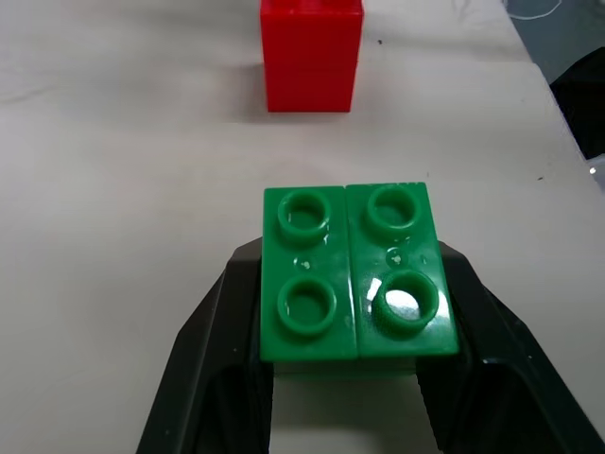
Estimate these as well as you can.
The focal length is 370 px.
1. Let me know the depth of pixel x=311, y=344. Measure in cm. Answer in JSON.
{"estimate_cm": 6.4}
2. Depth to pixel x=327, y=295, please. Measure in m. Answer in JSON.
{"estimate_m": 0.066}
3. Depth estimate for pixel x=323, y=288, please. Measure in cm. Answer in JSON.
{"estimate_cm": 6.6}
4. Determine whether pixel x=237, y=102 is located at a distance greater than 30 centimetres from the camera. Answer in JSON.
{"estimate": false}
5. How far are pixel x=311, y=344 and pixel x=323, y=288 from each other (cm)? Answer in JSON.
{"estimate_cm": 1.0}
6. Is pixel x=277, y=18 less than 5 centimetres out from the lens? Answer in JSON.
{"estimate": false}
